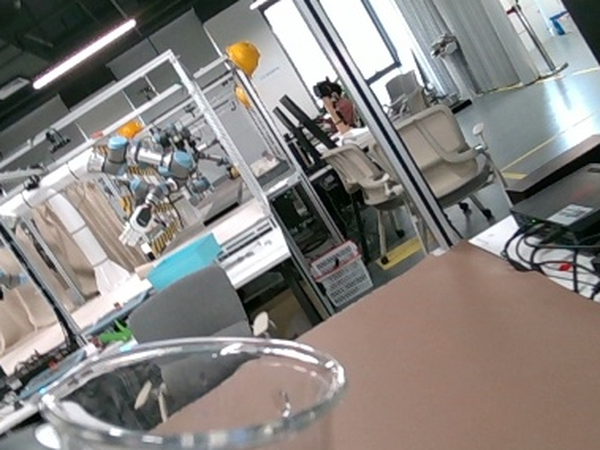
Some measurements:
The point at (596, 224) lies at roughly 40.0in from the camera.
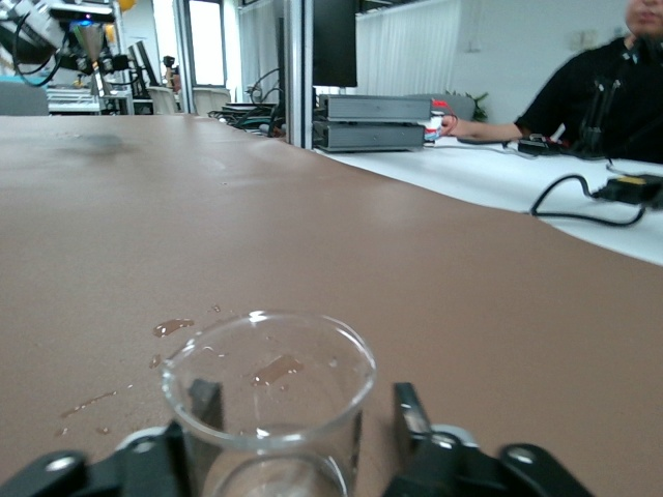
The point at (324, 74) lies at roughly 47.1in from the camera.
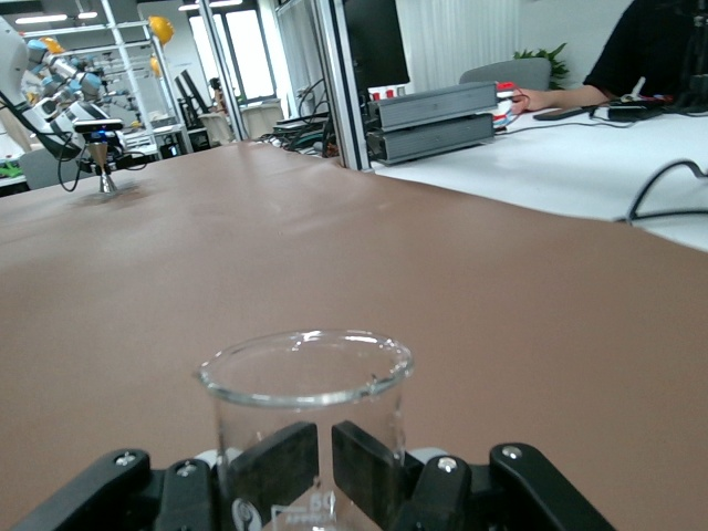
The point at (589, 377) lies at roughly 8.9in from the camera.
